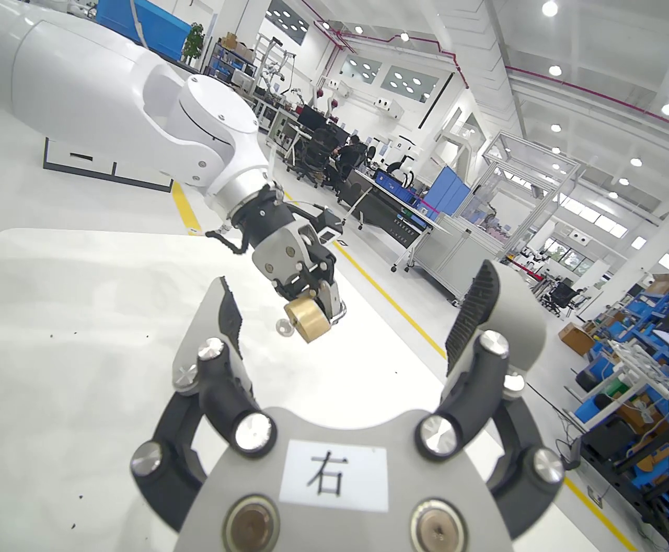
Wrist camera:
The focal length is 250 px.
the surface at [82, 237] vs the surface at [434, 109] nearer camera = the surface at [82, 237]
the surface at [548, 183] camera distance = 89.3 in
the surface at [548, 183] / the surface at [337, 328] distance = 111.0 in
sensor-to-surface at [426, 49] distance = 192.9 in
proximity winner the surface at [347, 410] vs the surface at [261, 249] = the surface at [261, 249]
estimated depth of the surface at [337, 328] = 18.7 in
